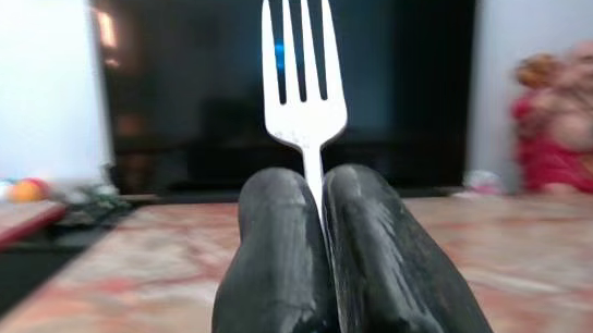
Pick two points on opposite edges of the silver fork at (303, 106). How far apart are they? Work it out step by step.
Real span ≈ 2.2 cm
Endpoints: (265, 108), (345, 104)
Apparent span = √((345 - 265)² + (108 - 104)²) = 80 px
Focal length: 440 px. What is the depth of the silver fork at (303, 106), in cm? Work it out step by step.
Depth = focal length × real span / apparent span = 440 × 2.2 / 80 = 12.1 cm
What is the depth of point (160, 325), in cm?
46.8
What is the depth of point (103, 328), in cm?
47.3
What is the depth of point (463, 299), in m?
0.066
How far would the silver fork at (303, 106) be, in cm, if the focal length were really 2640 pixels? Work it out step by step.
Depth = focal length × real span / apparent span = 2640 × 2.2 / 80 = 72.6 cm
